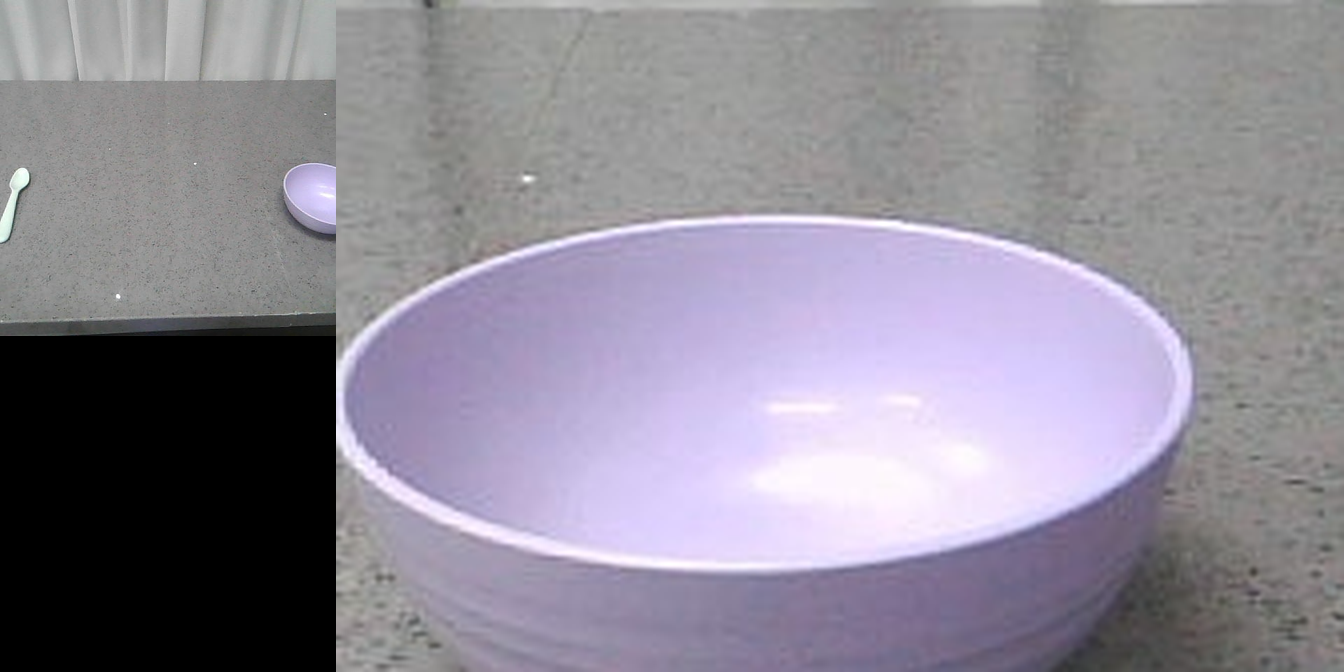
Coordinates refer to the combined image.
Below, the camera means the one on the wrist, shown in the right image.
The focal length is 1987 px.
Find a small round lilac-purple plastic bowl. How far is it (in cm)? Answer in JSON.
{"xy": [761, 486], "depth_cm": 36.6}
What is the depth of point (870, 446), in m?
0.367
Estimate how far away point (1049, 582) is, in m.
0.275
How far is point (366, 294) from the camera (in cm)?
50.7
